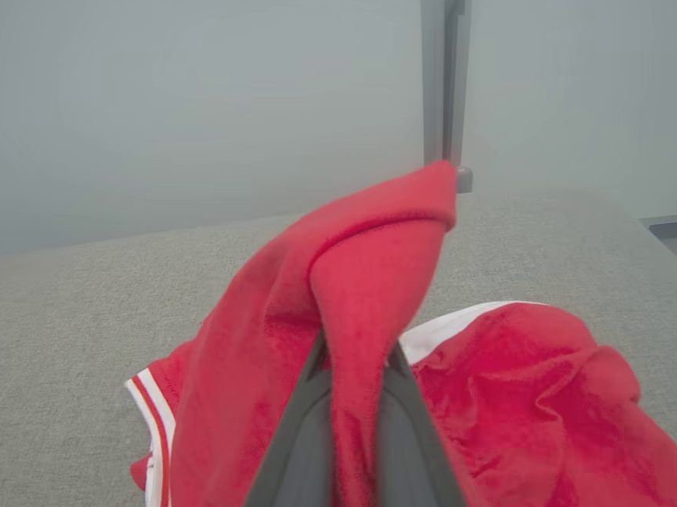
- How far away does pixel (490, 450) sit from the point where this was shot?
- About 16.5 centimetres
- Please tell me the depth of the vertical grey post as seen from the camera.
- About 54.3 centimetres
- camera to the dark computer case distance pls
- This image doesn't seem to have a dark computer case in it.
